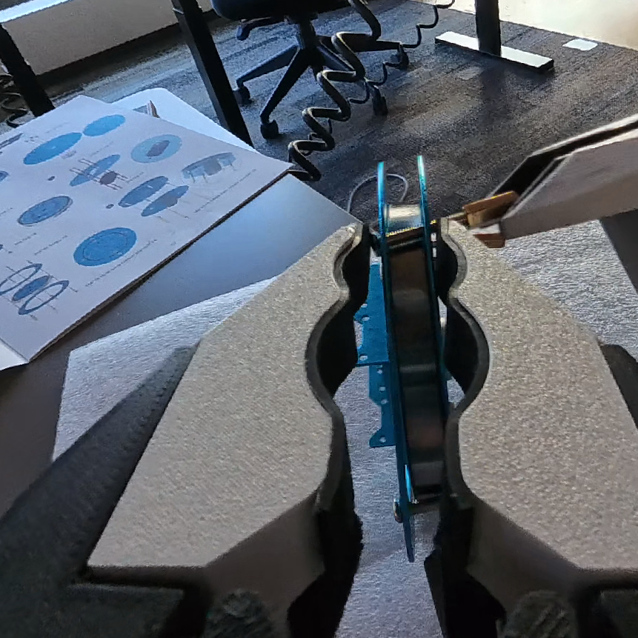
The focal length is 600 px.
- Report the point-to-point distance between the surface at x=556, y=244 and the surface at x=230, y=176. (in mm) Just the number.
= 245
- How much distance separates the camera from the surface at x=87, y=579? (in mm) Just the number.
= 70
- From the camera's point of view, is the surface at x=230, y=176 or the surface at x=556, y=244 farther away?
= surface at x=230, y=176
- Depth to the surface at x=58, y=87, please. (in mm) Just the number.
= 3005
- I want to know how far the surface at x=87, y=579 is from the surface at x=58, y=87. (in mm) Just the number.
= 3363
